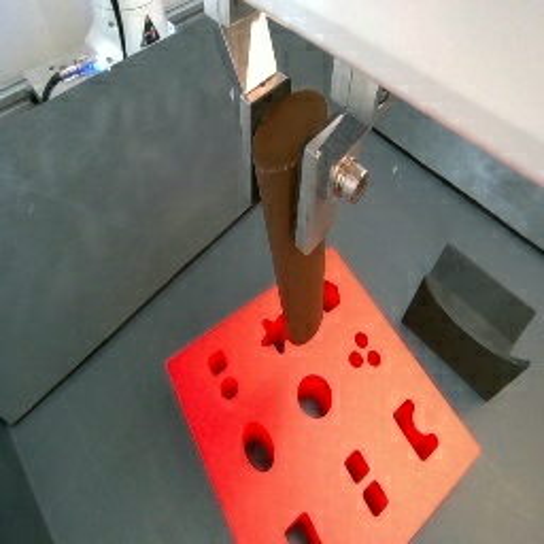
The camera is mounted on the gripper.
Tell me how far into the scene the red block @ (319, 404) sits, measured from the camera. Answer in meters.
approx. 0.372 meters

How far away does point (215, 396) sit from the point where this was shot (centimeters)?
approx. 33.9 centimeters

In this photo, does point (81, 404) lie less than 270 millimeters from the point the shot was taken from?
no

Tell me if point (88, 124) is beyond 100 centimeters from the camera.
no

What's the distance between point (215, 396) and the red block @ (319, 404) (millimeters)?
approx. 118 millimeters

